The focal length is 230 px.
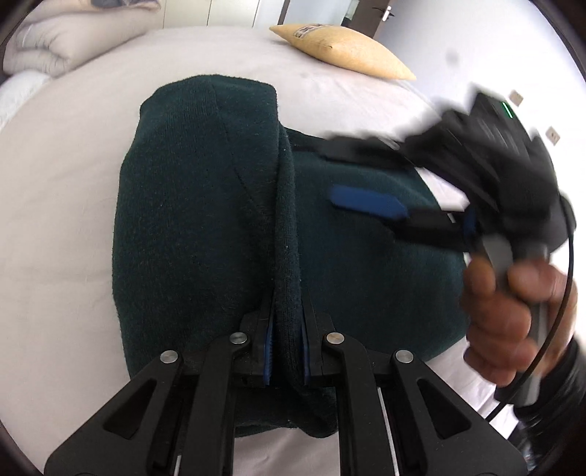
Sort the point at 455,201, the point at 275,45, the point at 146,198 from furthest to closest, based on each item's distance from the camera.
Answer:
the point at 275,45 > the point at 455,201 > the point at 146,198

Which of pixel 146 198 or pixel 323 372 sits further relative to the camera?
pixel 146 198

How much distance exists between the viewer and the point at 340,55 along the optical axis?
0.52 metres

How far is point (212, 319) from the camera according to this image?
0.304 feet

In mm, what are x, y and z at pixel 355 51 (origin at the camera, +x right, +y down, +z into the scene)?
(218, -600, 519)

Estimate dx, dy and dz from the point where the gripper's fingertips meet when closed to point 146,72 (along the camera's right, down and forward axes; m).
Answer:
(-0.287, -0.377, 0.176)

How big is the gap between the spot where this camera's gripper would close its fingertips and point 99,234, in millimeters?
176

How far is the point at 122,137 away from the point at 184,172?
8.60 inches

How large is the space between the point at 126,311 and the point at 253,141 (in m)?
0.11

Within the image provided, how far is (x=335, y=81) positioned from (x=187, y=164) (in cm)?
48.3

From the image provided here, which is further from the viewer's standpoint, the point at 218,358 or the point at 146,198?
the point at 146,198

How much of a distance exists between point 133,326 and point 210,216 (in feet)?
0.22

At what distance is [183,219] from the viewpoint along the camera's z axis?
0.10 meters

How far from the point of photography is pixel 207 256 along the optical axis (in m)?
0.10

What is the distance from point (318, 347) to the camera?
7.2cm

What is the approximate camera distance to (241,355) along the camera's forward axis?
0.07m

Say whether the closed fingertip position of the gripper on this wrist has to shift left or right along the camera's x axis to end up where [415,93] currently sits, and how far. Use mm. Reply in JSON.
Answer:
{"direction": "right", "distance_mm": 475}

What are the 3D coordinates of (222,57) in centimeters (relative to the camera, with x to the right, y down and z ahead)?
(-15.1, -42.4, 39.2)

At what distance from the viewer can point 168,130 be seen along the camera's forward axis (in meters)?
0.10

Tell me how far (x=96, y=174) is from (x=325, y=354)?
27.7cm

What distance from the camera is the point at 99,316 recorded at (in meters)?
0.13

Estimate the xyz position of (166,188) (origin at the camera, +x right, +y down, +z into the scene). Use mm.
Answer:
(-59, -25, 99)

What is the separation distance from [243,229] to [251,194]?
0.02 m

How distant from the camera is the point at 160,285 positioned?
90 mm

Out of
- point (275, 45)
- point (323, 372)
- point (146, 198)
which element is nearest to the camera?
point (323, 372)

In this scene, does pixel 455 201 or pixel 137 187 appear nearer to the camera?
pixel 137 187

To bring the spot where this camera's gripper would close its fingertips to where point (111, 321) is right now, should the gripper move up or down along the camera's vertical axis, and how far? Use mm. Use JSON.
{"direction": "down", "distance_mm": 27}
